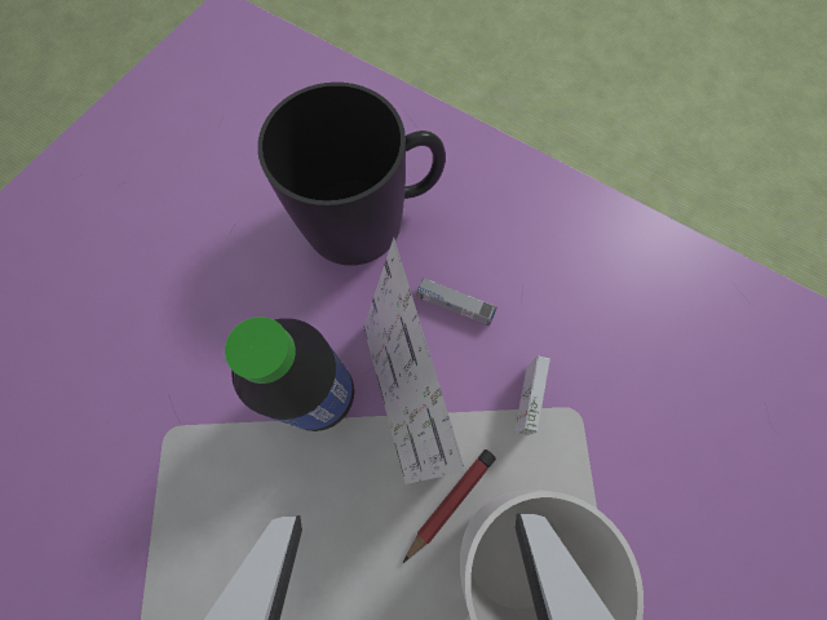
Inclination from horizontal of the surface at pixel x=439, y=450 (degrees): 76°
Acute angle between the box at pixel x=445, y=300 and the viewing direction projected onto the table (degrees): 65°
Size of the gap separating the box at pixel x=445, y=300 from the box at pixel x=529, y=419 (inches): 1.6 inches
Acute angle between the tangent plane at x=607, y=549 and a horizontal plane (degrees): 88°
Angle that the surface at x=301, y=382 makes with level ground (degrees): 62°
